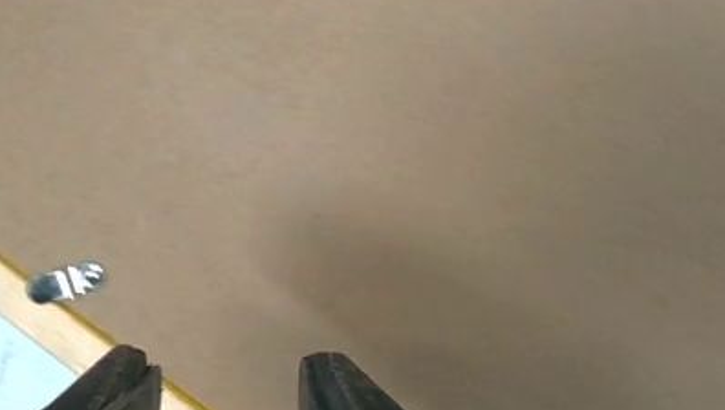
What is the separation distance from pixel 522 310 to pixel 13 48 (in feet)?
0.462

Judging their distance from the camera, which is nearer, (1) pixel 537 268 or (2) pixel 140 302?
(1) pixel 537 268

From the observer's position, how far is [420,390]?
192 mm

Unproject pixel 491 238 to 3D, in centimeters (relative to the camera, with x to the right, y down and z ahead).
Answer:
(2.7, 0.8, 17.9)

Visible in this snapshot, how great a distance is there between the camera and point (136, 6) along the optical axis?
0.186 meters

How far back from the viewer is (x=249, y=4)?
18.0 cm

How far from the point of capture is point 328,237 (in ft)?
0.618

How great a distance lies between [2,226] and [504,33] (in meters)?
0.143

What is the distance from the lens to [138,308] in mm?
208

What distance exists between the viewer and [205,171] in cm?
19.2

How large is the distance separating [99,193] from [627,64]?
0.415ft

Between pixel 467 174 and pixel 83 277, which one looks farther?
pixel 83 277

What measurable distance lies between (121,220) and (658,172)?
0.126 m

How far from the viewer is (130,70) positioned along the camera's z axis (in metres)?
0.190

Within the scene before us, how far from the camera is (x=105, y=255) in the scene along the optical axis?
20.6 cm

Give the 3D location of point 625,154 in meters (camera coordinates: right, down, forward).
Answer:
(0.052, -0.010, 0.170)

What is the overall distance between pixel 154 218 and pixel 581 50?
10.6cm

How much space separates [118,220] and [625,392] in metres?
0.128

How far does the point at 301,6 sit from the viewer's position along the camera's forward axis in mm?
177

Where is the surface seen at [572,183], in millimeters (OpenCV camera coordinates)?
(42, -4, 173)

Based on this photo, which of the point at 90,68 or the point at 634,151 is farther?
the point at 90,68
